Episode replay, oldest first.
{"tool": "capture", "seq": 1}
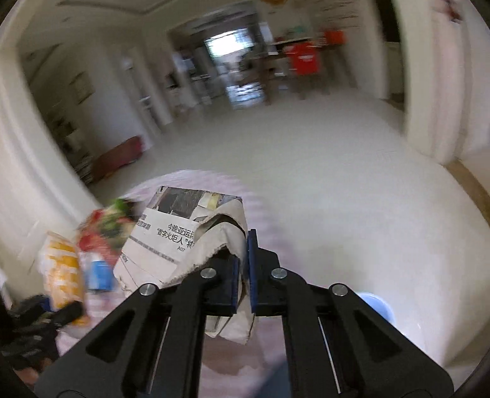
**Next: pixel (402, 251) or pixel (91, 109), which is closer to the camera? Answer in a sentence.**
Pixel (402, 251) is closest.

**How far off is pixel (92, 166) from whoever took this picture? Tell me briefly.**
3.06 m, roughly.

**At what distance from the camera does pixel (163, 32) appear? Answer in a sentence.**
It's about 2.91 m away.

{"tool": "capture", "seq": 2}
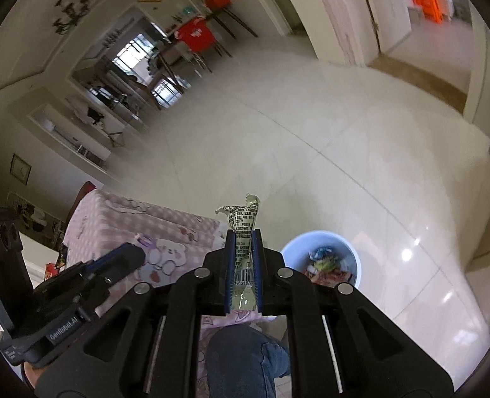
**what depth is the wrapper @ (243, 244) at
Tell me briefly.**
About 0.13 m from the camera.

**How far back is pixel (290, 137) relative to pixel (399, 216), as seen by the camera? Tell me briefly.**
Around 0.47 m, I think.

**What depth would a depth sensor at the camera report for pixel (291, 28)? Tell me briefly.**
Estimated at 1.77 m.

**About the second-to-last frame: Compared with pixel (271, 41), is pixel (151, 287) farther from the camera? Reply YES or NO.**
NO.

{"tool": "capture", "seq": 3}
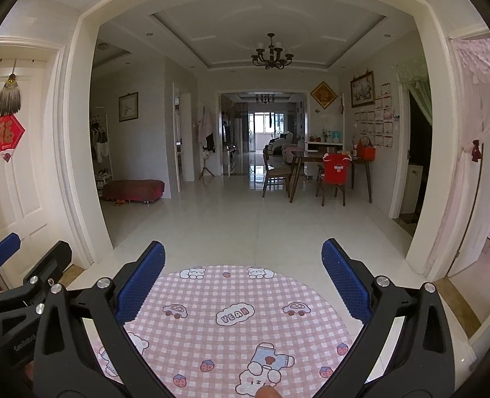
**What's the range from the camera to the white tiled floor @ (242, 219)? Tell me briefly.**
2.59 m.

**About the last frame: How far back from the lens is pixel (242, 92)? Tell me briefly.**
Estimated at 4.23 m.

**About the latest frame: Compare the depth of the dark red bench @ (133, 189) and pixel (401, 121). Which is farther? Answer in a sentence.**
The dark red bench @ (133, 189) is the more distant one.

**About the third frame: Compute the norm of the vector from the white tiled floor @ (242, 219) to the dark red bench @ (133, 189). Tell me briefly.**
Estimated: 2.14 m.

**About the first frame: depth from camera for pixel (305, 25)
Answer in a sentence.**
The depth is 2.75 m.

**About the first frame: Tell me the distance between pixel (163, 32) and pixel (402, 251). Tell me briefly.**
Somewhere around 5.29 m.

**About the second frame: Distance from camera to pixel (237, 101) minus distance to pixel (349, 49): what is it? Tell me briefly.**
By about 0.62 m.

